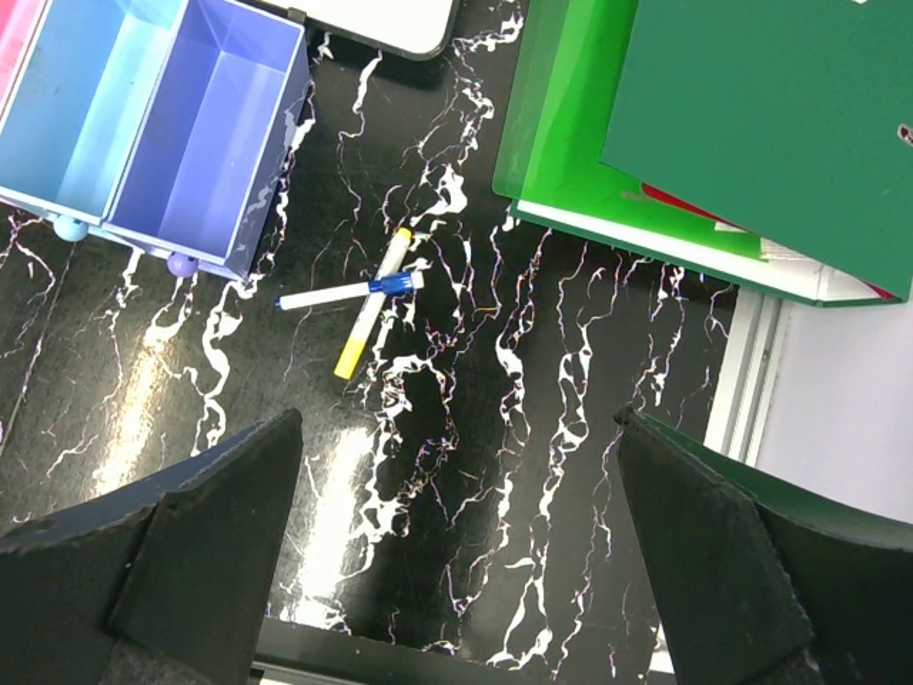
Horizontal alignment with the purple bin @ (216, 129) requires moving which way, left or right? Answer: left
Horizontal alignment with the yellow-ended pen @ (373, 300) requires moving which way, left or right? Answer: left
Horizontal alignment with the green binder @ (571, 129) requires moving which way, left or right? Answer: right
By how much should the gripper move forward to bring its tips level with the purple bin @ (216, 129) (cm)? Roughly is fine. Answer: 32 centimeters
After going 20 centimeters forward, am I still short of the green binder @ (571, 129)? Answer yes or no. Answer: yes
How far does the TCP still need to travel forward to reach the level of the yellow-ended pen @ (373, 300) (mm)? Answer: 222 millimeters
